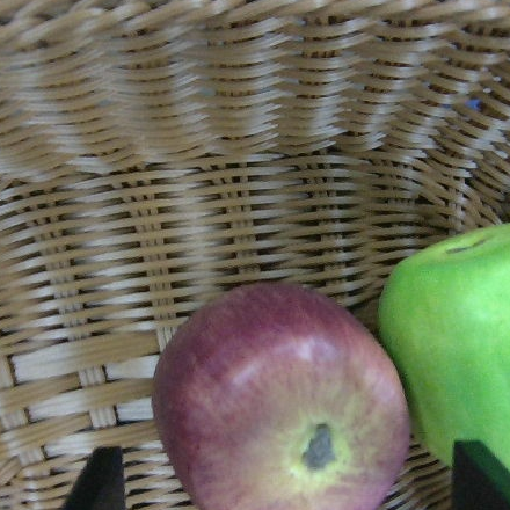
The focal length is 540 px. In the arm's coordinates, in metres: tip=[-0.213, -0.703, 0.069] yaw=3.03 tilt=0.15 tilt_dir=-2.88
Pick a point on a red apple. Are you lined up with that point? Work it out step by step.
Red apple: at (279, 403)
Going straight down, the gripper lands at: (284, 456)
Error right in the picture ≈ -0.004 m
Error up in the picture ≈ 0.022 m
Picture right, in the arm's axes = (cos(yaw), sin(yaw)) = (cos(3.03), sin(3.03)) = (-0.994, 0.111)
Picture up, in the arm's axes = (-sin(yaw), cos(yaw)) = (-0.111, -0.994)
Move = error right × picture right + error up × picture up = -0.004 × (-0.994, 0.111) + 0.022 × (-0.111, -0.994) = (0.002, -0.022) m
Goal = tip + move = (-0.213, -0.703) + (0.002, -0.022) = (-0.211, -0.725) m
Distance to move = √(0.002² + (-0.022)²) = 0.022 m
Lined up (within 0.02 m)? 0.022 ≥ 0.02, so no
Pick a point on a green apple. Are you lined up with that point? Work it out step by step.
Green apple: at (495, 317)
Going straight down, the gripper lands at: (284, 456)
Error right in the picture ≈ 0.060 m
Error up in the picture ≈ 0.041 m
Picture right, in the arm's axes = (cos(yaw), sin(yaw)) = (cos(3.03), sin(3.03)) = (-0.994, 0.111)
Picture up, in the arm's axes = (-sin(yaw), cos(yaw)) = (-0.111, -0.994)
Move = error right × picture right + error up × picture up = 0.060 × (-0.994, 0.111) + 0.041 × (-0.111, -0.994) = (-0.064, -0.034) m
Goal = tip + move = (-0.213, -0.703) + (-0.064, -0.034) = (-0.277, -0.737) m
Distance to move = √((-0.064)² + (-0.034)²) = 0.072 m
Lined up (within 0.02 m)? 0.072 ≥ 0.02, so no
